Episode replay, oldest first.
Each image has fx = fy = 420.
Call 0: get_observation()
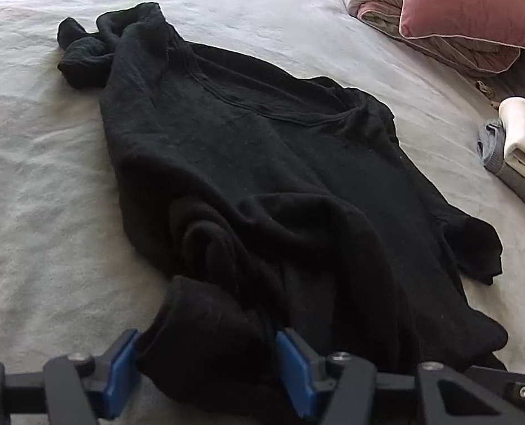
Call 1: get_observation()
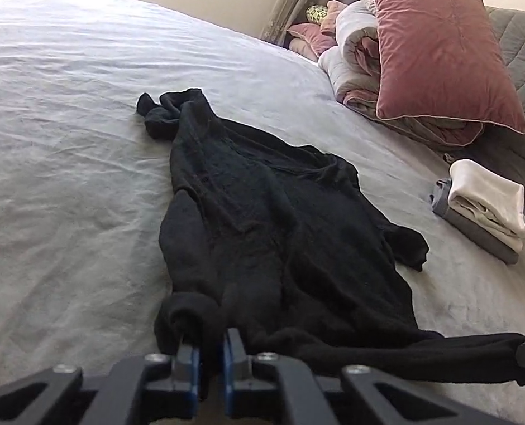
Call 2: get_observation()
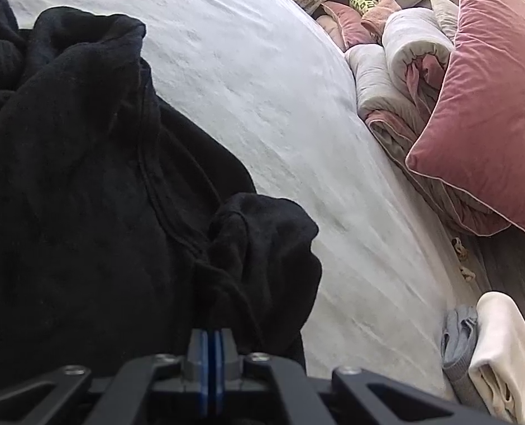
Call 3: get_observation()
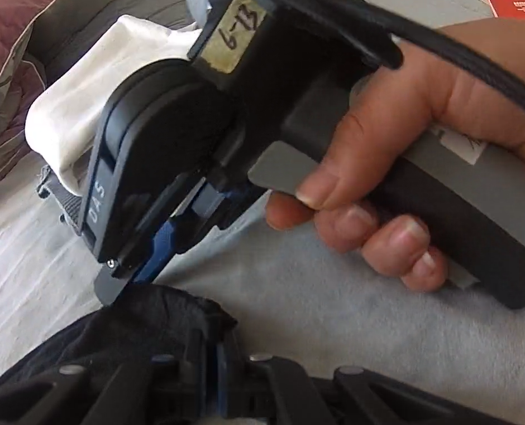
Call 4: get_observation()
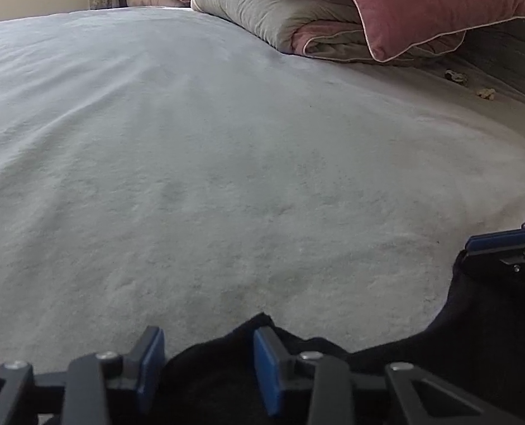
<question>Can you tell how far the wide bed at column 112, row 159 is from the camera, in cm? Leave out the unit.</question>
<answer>27.2</answer>
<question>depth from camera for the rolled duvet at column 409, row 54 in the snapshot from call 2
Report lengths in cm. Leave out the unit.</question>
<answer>80.9</answer>
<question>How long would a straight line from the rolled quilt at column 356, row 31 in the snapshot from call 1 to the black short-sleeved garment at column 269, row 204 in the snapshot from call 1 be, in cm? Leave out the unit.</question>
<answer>89.7</answer>
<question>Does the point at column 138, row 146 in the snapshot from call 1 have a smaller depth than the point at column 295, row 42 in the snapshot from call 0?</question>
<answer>Yes.</answer>
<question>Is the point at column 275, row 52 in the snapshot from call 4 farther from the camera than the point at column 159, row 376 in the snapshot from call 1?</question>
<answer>Yes.</answer>
